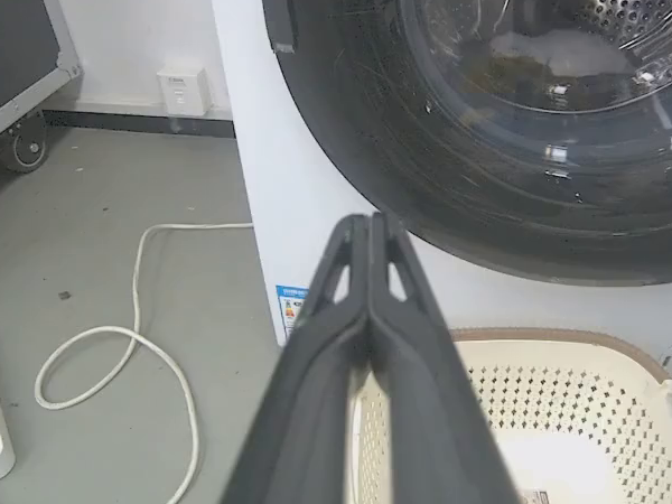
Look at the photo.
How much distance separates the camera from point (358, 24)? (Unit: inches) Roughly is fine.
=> approx. 16 inches
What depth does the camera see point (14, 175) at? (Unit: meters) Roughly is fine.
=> approx. 1.19 meters
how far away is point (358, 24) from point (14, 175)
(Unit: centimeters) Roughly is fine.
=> approx. 104 centimeters
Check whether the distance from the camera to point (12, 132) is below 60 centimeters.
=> no
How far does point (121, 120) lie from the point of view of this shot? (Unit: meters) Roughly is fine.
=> approx. 1.29 meters
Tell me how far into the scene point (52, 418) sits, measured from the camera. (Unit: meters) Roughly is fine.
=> approx. 0.73 meters
